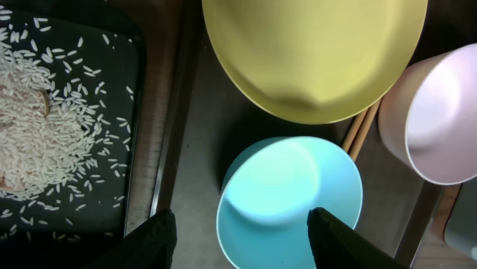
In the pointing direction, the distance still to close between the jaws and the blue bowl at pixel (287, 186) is 113 mm.
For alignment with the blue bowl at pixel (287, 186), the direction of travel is right.
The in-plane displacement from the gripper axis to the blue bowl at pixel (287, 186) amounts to 45 mm right and 72 mm down.
